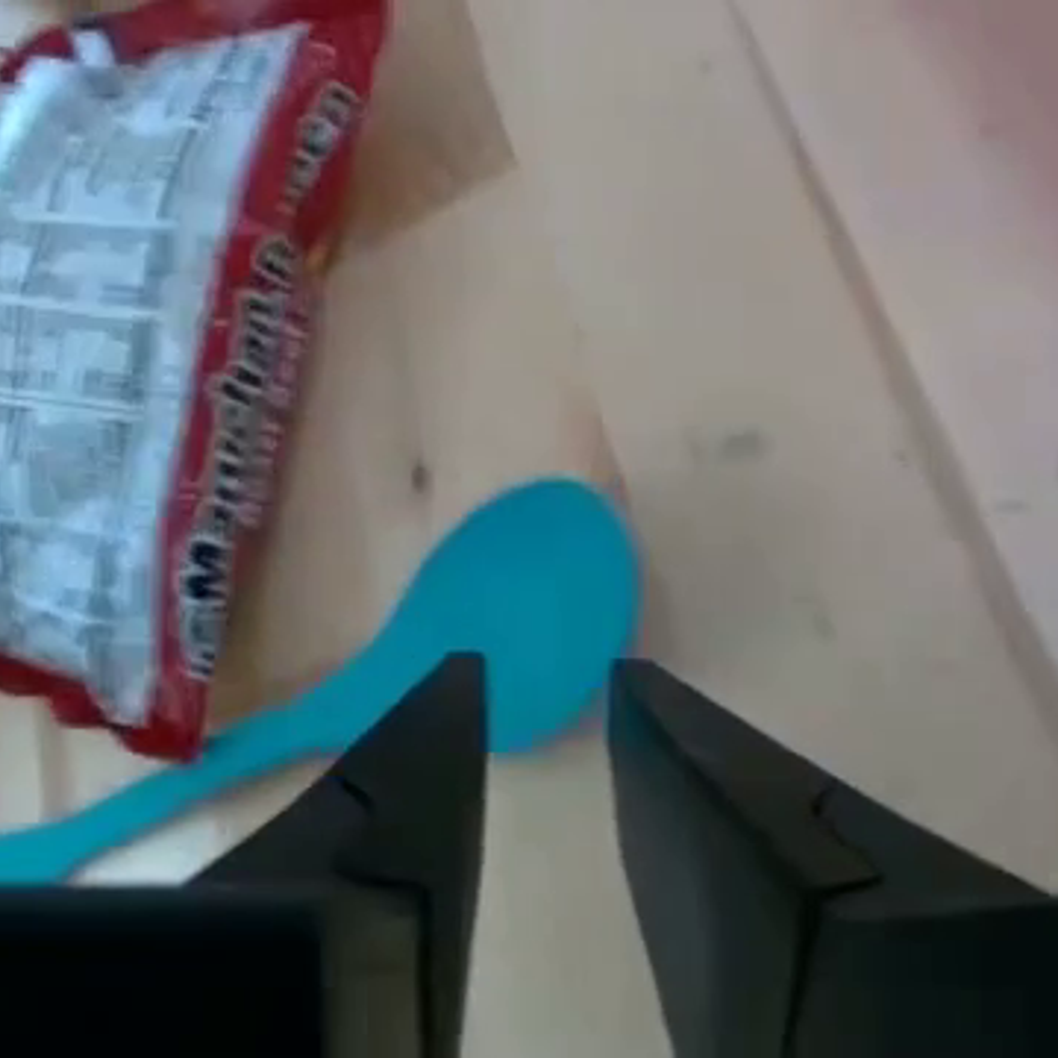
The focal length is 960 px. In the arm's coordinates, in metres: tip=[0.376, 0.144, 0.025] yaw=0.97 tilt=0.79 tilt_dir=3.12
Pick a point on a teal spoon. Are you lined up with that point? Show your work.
Teal spoon: at (524, 589)
Where the gripper would land if lowered straight down: (650, 720)
Error right in the image ≈ -0.016 m
Error up in the image ≈ 0.019 m
Image right, in the arm's axes = (cos(yaw), sin(yaw)) = (cos(0.97), sin(0.97)) = (0.565, 0.825)
Image up, in the arm's axes = (-sin(yaw), cos(yaw)) = (-0.825, 0.565)
Move = error right × image right + error up × image up = -0.016 × (0.565, 0.825) + 0.019 × (-0.825, 0.565) = (-0.025, -0.002) m
Goal = tip + move = (0.376, 0.144) + (-0.025, -0.002) = (0.351, 0.142) m
Distance to move = √((-0.025)² + (-0.002)²) = 0.025 m
Lined up (within 0.02 m)? 0.025 ≥ 0.02, so no
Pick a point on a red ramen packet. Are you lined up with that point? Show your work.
Red ramen packet: at (66, 412)
Where the gripper would land if lowered straight down: (650, 720)
Error right in the image ≈ -0.083 m
Error up in the image ≈ 0.050 m
Image right, in the arm's axes = (cos(yaw), sin(yaw)) = (cos(0.97), sin(0.97)) = (0.565, 0.825)
Image up, in the arm's axes = (-sin(yaw), cos(yaw)) = (-0.825, 0.565)
Move = error right × image right + error up × image up = -0.083 × (0.565, 0.825) + 0.050 × (-0.825, 0.565) = (-0.088, -0.040) m
Goal = tip + move = (0.376, 0.144) + (-0.088, -0.040) = (0.288, 0.104) m
Distance to move = √((-0.088)² + (-0.040)²) = 0.097 m
Lined up (within 0.02 m)? 0.097 ≥ 0.02, so no
